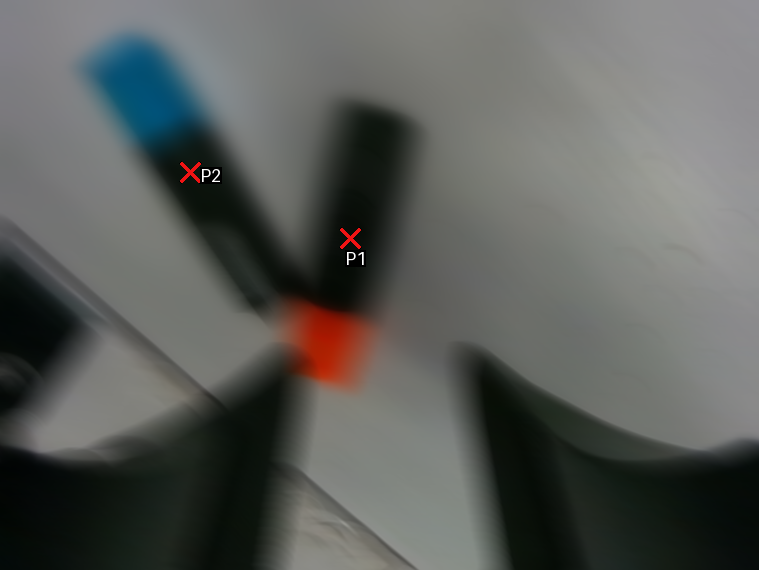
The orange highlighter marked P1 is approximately 1.1 inches in width.
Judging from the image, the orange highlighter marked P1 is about 4.1 inches long.
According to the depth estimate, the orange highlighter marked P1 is 6.4 inches from the camera.
